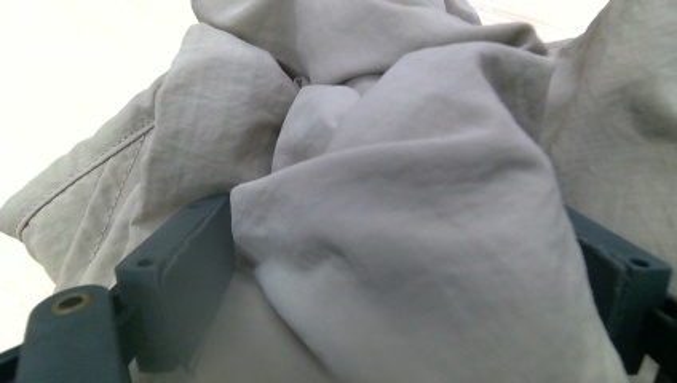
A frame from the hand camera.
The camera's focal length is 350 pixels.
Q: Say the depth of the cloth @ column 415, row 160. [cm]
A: around 6.2 cm
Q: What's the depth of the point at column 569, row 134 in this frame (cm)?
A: around 12.2 cm
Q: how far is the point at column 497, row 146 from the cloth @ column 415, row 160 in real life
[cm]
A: around 1.5 cm
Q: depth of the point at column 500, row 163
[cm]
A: around 6.2 cm
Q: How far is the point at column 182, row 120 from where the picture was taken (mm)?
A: around 84 mm
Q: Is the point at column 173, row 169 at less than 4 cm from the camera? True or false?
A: false
